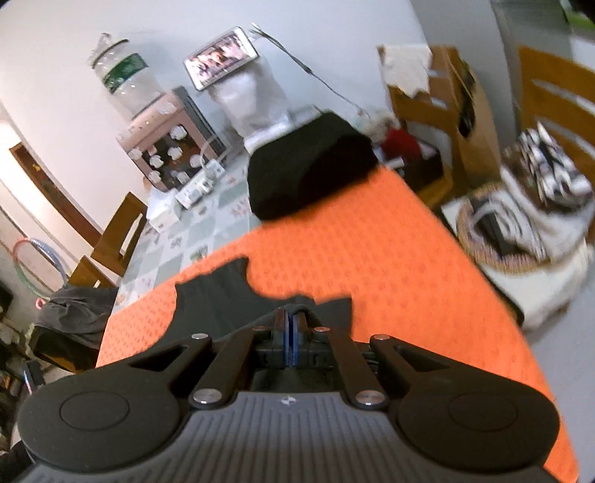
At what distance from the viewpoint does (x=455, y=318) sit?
23.8 cm

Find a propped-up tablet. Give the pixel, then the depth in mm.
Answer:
[221, 57], 581 mm

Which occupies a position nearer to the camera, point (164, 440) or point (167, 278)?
point (164, 440)

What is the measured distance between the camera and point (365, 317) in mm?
288

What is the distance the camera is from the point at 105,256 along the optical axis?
2.538ft

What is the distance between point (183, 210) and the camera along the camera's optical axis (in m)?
0.679

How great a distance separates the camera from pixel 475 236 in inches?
23.60

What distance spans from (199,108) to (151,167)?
1.041 feet

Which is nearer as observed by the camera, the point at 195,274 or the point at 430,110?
the point at 195,274

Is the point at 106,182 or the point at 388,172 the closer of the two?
the point at 388,172

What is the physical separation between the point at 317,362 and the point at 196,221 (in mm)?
571

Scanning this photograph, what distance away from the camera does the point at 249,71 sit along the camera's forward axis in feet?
2.047

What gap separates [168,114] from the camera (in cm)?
76.1

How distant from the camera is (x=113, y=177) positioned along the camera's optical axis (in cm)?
105.8

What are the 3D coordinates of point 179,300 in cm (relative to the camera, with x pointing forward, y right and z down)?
(43.7, -18.6, 8.5)

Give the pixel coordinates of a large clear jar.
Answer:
(124, 80)

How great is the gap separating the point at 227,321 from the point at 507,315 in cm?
33.9

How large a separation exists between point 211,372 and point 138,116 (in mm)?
952

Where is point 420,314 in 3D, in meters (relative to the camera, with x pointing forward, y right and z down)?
(0.260, 0.134, 0.067)
